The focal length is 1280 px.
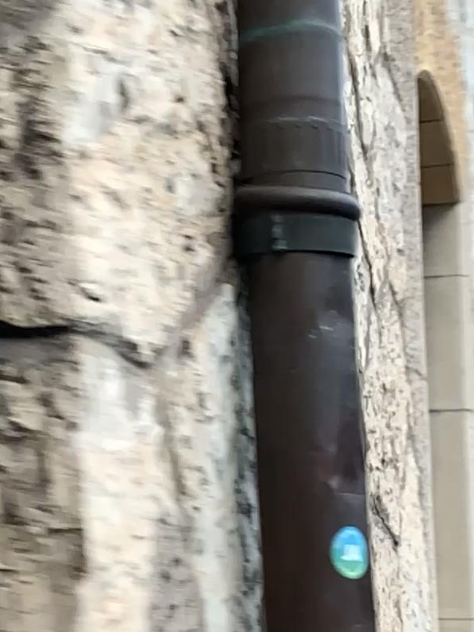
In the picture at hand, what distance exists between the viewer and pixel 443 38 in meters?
3.75

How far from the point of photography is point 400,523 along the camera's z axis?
2.47 metres

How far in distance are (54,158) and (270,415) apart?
37cm

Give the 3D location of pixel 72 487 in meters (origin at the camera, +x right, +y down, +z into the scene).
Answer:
(-0.11, 0.11, 0.83)

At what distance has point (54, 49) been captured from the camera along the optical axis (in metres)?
0.87

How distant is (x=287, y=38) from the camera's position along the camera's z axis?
1.16 metres

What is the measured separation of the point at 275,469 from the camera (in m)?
1.13

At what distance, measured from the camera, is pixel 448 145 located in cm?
376

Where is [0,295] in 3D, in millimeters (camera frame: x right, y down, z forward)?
(-156, -13, 841)

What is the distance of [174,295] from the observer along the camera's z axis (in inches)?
40.4

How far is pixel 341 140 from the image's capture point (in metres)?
1.18

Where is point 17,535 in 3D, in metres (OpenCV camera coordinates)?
(-0.14, 0.14, 0.83)

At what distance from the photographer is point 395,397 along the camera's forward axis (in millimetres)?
2571
